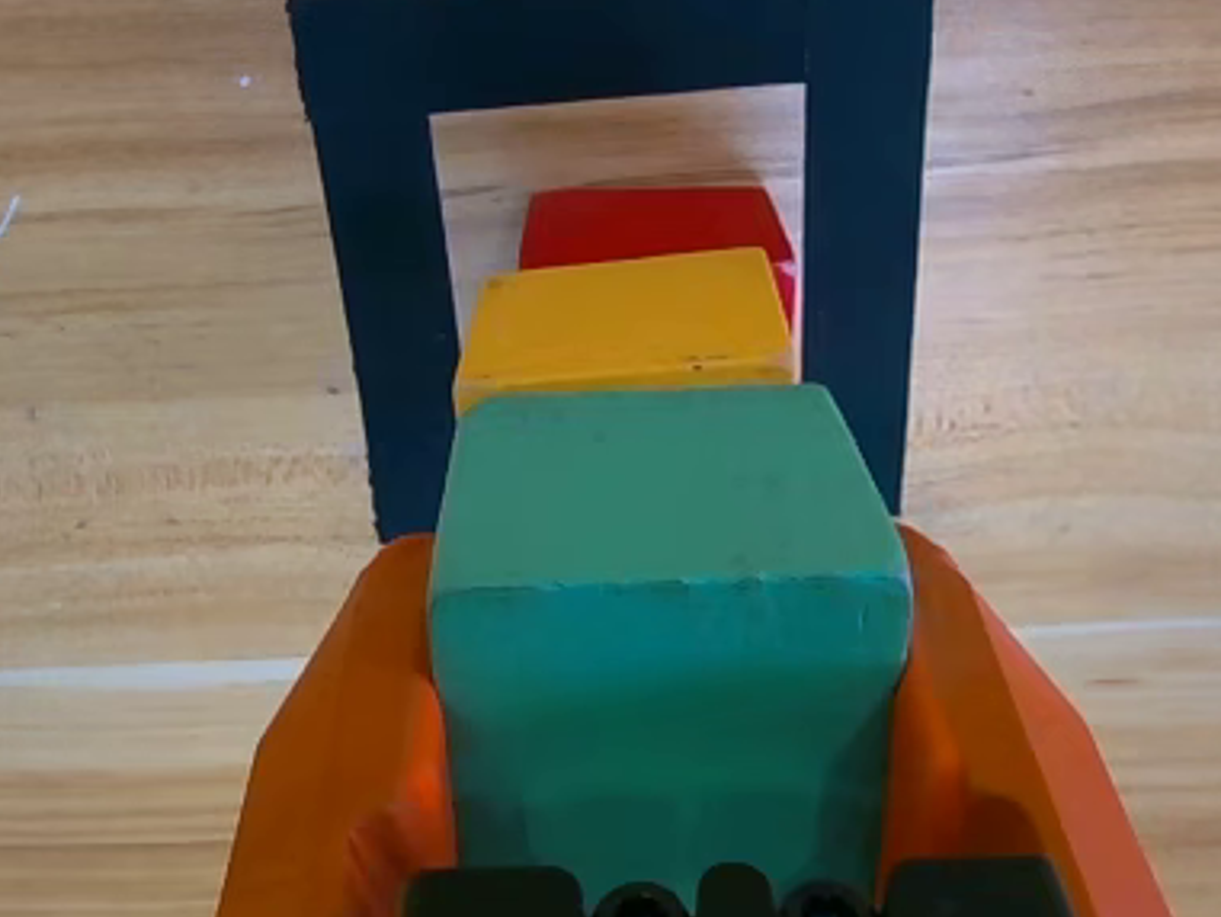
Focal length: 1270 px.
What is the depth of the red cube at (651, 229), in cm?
21.5
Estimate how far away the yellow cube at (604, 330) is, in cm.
15.7
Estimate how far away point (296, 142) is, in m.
0.213
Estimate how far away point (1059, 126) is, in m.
0.207
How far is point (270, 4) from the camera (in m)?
0.202
